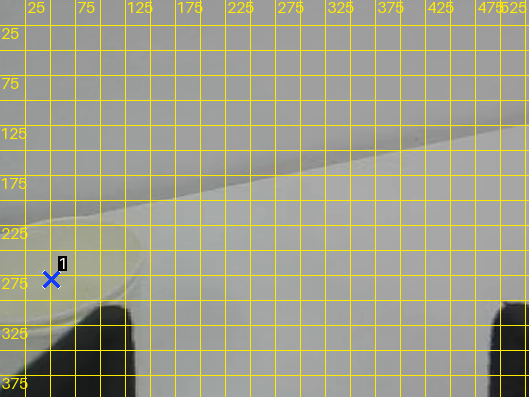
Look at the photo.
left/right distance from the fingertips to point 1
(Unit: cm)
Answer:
11.1 to the left
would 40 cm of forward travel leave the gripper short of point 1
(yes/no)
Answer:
No
